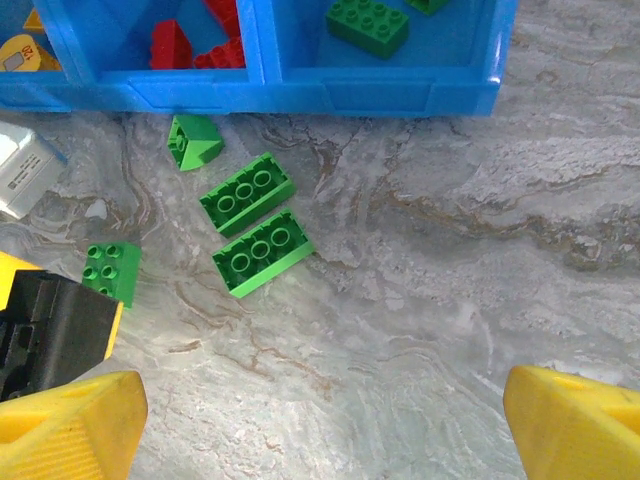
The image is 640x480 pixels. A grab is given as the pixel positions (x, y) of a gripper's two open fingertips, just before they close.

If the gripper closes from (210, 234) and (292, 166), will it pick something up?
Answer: Yes

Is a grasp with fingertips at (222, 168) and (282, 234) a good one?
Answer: No

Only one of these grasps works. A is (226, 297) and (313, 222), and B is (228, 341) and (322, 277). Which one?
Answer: A

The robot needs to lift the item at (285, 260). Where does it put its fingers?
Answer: [[221, 284], [315, 231]]

